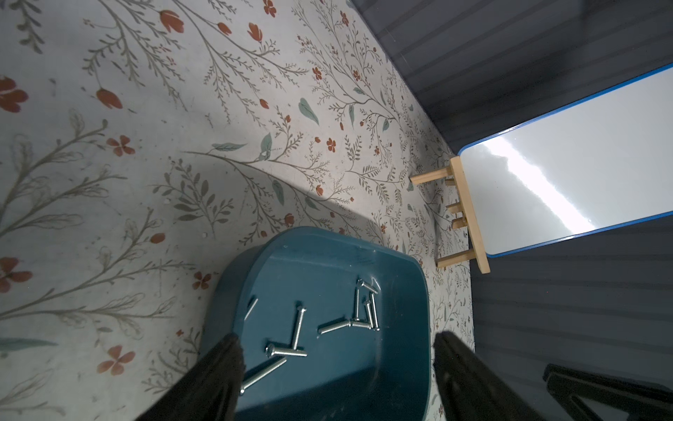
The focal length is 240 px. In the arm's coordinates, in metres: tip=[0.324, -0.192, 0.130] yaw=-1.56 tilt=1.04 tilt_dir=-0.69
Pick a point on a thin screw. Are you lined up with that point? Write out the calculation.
Thin screw: pixel (300, 307)
Going straight down, the gripper lands at: (219, 314)
Gap right in the image ≈ 0.069 m
Gap up in the image ≈ -0.002 m
Image right, in the arm's axes = (cos(yaw), sin(yaw)) = (cos(-1.56), sin(-1.56)) = (0.011, -1.000)
Image up, in the arm's axes = (-sin(yaw), cos(yaw)) = (1.000, 0.011)
Move = gap right × image right + gap up × image up = 0.069 × (0.011, -1.000) + (-0.002) × (1.000, 0.011) = (-0.001, -0.069) m
Target = tip + move = (0.324, -0.192) + (-0.001, -0.069) = (0.323, -0.261) m
Distance to move = √((-0.001)² + (-0.069)²) = 0.069 m
Lined up (within 0.02 m)? 0.069 ≥ 0.02, so no
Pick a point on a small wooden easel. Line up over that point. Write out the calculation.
Small wooden easel: pixel (463, 206)
Going straight down, the gripper lands at: (219, 314)
Gap right in the image ≈ 0.357 m
Gap up in the image ≈ 0.130 m
Image right, in the arm's axes = (cos(yaw), sin(yaw)) = (cos(-1.56), sin(-1.56)) = (0.011, -1.000)
Image up, in the arm's axes = (-sin(yaw), cos(yaw)) = (1.000, 0.011)
Move = gap right × image right + gap up × image up = 0.357 × (0.011, -1.000) + 0.130 × (1.000, 0.011) = (0.134, -0.356) m
Target = tip + move = (0.324, -0.192) + (0.134, -0.356) = (0.458, -0.548) m
Distance to move = √(0.134² + (-0.356)²) = 0.380 m
Lined up before moving (within 0.02 m)? 0.380 ≥ 0.02, so no
